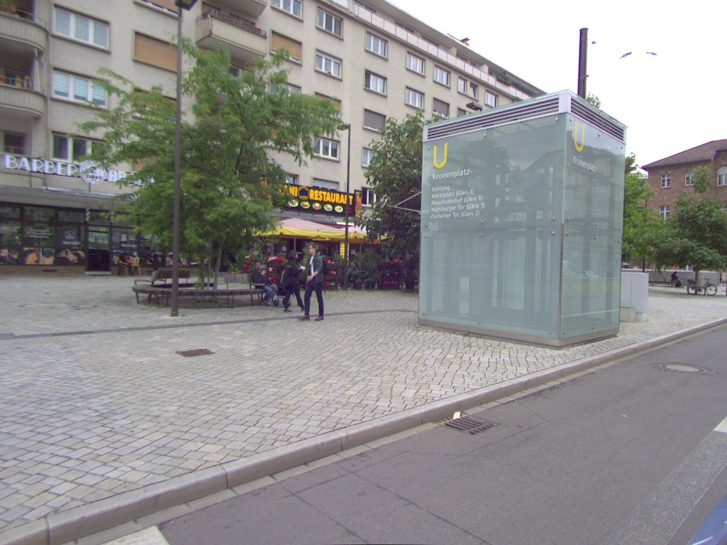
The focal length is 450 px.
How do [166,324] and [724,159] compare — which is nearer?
[166,324]

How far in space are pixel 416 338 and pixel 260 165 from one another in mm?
6696

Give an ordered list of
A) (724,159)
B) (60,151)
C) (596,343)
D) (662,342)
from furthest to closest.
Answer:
(724,159), (60,151), (662,342), (596,343)

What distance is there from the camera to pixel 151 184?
10.8 m

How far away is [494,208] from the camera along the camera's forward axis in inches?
346

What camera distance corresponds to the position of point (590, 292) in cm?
846

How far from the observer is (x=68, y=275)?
68.0 ft

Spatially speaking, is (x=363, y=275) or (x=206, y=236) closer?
(x=206, y=236)

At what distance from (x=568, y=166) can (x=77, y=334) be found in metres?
9.18

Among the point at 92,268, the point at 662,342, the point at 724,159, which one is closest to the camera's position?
the point at 662,342

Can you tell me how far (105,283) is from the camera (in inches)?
711

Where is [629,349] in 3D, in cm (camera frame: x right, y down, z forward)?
(488, 137, 810)

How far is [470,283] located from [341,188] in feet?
76.6

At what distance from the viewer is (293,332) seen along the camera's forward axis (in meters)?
9.29

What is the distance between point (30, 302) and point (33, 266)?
10.7 metres

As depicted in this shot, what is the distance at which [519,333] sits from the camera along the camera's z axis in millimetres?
8337

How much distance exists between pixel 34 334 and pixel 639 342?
1123cm

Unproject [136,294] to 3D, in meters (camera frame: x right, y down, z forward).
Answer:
(-6.23, 0.57, 12.68)

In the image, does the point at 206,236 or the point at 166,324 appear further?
the point at 206,236

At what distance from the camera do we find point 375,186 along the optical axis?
21.0m

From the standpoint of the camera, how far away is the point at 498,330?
8.74 m

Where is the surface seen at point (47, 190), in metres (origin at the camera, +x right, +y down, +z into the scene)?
(-14.09, -3.56, 20.74)

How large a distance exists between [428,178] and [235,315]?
18.4ft
